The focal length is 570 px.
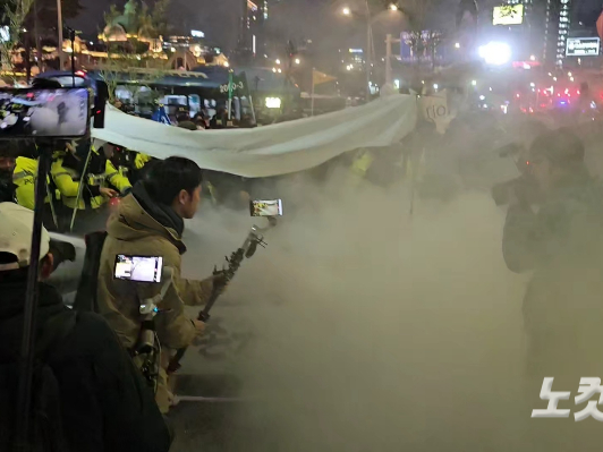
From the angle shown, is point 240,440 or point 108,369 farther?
point 240,440

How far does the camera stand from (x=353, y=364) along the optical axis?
4.46 m

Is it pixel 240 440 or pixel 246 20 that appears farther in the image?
pixel 246 20

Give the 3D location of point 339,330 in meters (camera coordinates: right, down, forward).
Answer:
(0.34, 0.94, 5.08)

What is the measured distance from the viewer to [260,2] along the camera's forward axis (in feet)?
42.6

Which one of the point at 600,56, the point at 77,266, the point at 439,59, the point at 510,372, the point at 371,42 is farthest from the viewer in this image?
the point at 600,56

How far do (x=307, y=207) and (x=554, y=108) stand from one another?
253 inches

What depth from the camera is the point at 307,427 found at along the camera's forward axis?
370cm

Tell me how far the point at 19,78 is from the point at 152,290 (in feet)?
50.5

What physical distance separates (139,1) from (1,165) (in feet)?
55.2

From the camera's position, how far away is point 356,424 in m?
3.77

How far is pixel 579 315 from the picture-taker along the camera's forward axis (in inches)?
151

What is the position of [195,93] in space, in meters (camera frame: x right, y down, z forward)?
(-3.28, -4.11, 17.57)

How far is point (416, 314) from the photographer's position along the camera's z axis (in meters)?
5.22

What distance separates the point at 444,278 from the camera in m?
5.61

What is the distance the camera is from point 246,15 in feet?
66.6

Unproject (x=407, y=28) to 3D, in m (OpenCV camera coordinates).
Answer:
(2.70, -5.02, 14.42)

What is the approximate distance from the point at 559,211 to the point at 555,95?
1523 centimetres

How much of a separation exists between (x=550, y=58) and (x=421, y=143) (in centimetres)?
3092

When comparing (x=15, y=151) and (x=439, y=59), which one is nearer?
(x=15, y=151)

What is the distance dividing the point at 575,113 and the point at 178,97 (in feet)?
37.0

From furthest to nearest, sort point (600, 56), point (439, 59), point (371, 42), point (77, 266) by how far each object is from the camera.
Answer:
point (600, 56), point (439, 59), point (371, 42), point (77, 266)

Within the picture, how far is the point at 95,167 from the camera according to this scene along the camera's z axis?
662cm
